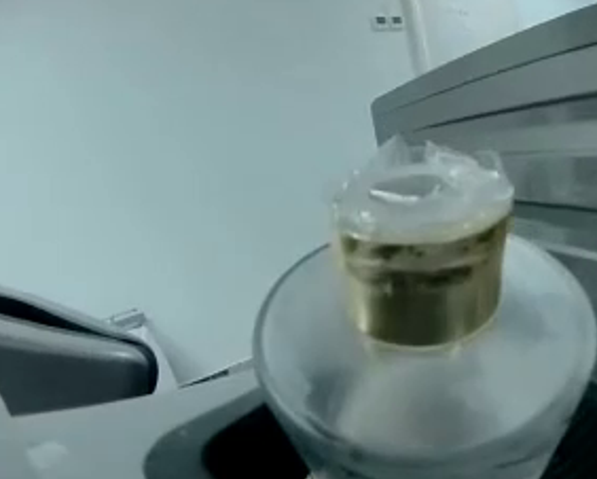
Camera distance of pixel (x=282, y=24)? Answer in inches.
63.9 inches

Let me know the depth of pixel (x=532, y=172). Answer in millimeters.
229 millimeters

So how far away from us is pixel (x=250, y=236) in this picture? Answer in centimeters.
182.6 centimeters

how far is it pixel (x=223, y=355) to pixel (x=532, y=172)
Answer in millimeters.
1945 millimeters

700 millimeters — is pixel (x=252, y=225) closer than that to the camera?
Nope

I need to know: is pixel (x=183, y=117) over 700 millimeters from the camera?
Yep

